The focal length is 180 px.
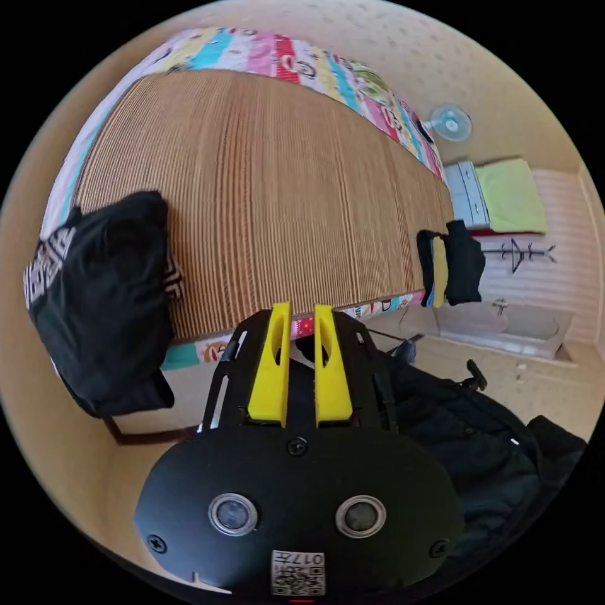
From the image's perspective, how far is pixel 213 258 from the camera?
375mm

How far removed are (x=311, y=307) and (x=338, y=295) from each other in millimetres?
111

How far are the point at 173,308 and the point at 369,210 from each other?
0.714 meters

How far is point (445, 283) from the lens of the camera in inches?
29.40

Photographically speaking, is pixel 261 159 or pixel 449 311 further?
pixel 449 311

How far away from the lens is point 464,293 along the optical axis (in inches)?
28.98

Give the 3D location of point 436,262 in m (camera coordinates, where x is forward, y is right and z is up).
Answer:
(0.730, 0.655, 0.232)

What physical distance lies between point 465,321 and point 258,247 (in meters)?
3.211

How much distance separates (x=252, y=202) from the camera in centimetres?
39.2

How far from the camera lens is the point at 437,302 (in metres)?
0.788

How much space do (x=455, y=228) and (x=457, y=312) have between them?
7.563ft

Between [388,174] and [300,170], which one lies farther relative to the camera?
[388,174]

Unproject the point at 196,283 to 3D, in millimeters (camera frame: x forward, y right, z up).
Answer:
(365, -254, 59)

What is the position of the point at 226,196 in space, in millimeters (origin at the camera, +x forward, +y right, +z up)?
(358, -193, 274)

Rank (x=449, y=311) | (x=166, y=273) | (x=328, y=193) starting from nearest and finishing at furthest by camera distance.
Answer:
(x=166, y=273) < (x=328, y=193) < (x=449, y=311)

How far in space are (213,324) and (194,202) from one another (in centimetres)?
30.0

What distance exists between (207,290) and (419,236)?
0.950 metres

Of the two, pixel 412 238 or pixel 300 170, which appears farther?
pixel 412 238

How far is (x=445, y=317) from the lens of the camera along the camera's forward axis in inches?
96.22

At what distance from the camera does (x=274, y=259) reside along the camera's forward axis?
45.2 centimetres

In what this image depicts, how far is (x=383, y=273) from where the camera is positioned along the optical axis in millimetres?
669

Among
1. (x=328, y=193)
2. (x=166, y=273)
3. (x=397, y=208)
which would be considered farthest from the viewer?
(x=397, y=208)

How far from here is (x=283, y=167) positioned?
16.26 inches
